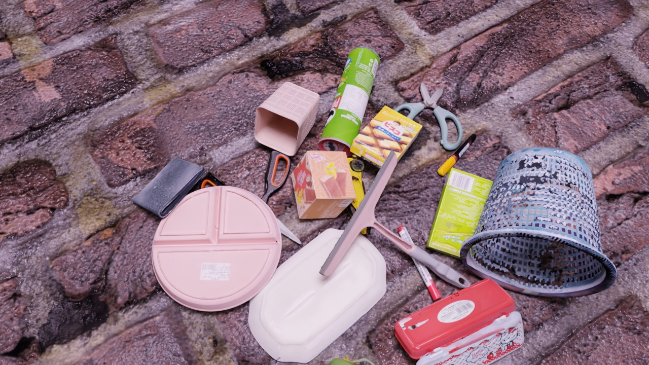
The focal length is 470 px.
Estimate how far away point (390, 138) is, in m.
0.88
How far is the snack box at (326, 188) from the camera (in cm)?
84.3
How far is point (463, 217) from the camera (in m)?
0.85
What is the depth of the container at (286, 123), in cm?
90.2
